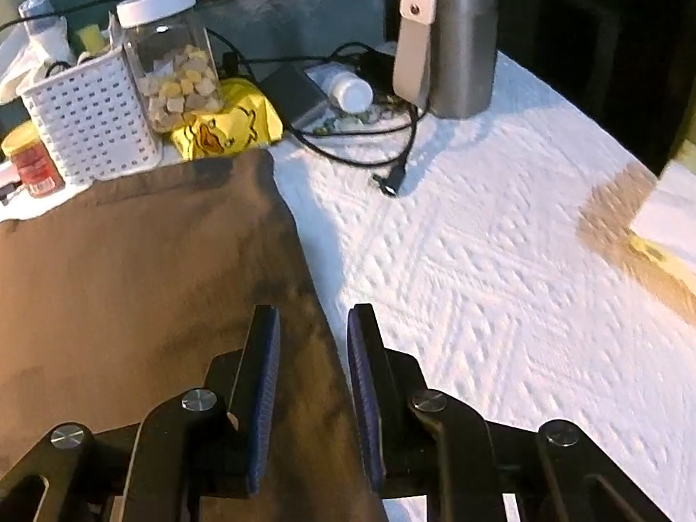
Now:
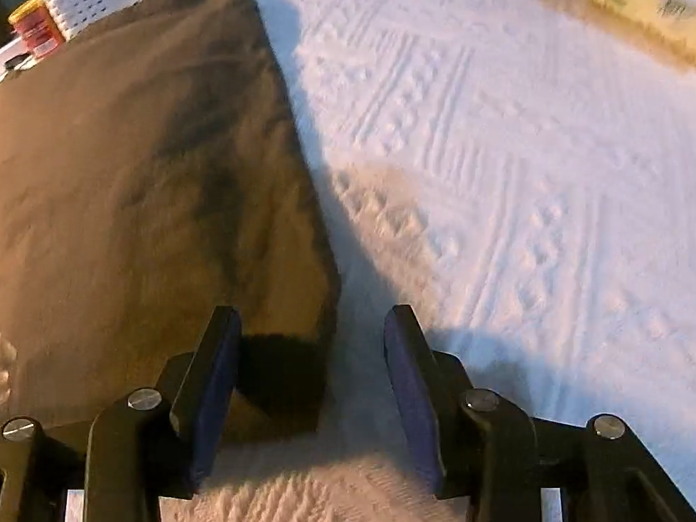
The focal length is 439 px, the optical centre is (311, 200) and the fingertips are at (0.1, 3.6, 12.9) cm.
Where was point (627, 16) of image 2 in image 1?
[661, 267]
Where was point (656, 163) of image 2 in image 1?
[662, 445]
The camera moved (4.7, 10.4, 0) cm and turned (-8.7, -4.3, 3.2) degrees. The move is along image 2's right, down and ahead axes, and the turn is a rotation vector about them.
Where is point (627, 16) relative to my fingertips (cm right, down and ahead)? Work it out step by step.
Match in image 1: (661, 267)
Lens distortion: too large to triangulate
Estimated depth: about 18.7 cm
Right of the camera: about 18.2 cm
Down from the camera: about -10.6 cm
From the fingertips = (right, down, depth) - fingertips = (18.2, -10.6, 18.7) - (0.1, 3.6, 12.9) = (18.1, -14.2, 5.8) cm
Between the fingers? no
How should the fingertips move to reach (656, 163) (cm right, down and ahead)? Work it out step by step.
Match in image 1: (662, 445)
Lens distortion: too large to triangulate
Estimated depth: about 13.8 cm
Right of the camera: about 14.1 cm
Down from the camera: about -1.5 cm
From the fingertips = (right, down, depth) - fingertips = (14.1, -1.5, 13.8) - (0.1, 3.6, 12.9) = (14.0, -5.1, 0.9) cm
Between the fingers? no
